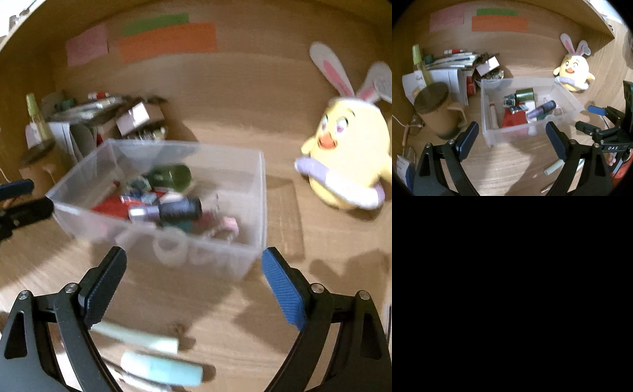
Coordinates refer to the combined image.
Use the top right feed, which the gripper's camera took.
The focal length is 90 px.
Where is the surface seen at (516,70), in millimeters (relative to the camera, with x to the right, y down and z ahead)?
(17, -120, 395)

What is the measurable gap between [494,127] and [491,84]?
119 mm

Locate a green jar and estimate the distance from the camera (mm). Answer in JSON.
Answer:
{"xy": [524, 94], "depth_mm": 269}

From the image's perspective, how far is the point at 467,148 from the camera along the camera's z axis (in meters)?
0.072

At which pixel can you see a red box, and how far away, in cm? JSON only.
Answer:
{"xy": [513, 119], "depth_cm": 21.7}

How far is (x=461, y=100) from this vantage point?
8.68 inches

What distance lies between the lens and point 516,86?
0.941 ft

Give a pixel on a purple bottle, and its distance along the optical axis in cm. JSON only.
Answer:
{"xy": [541, 110], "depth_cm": 22.5}

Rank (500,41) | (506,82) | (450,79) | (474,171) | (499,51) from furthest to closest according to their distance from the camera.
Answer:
(499,51) → (500,41) → (506,82) → (450,79) → (474,171)

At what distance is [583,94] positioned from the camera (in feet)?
1.264

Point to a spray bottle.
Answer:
[418, 63]

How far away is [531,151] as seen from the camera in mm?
182

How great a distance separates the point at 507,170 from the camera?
0.476ft

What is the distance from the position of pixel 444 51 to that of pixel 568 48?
1.749 ft

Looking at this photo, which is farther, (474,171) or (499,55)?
(499,55)

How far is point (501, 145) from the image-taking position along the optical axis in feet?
0.623

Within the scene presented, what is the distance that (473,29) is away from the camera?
0.240 m

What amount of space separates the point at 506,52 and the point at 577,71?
0.308m

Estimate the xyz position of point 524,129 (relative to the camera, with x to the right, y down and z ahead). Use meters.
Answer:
(0.021, 0.055, 0.154)

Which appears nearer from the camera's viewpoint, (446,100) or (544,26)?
(446,100)

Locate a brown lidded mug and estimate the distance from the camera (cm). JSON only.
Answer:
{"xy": [435, 108], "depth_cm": 11.6}

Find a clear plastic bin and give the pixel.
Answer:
[485,108]

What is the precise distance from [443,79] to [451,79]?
2.2 cm
